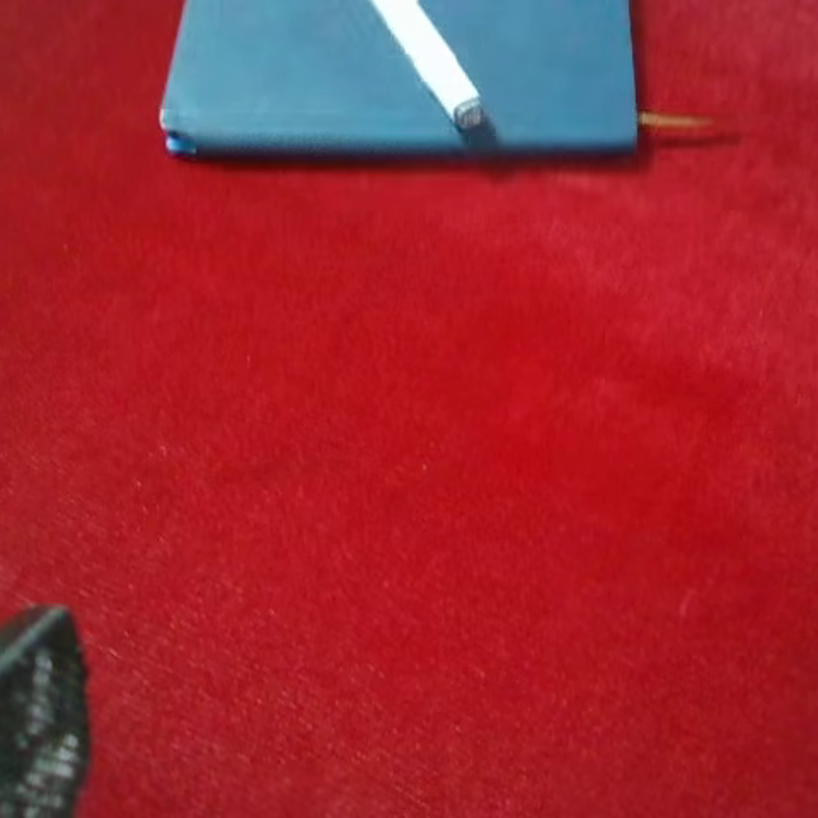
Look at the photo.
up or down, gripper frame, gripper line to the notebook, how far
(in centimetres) 3.7 up
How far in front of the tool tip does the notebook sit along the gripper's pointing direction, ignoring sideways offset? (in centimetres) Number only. 39.9
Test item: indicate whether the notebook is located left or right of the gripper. left
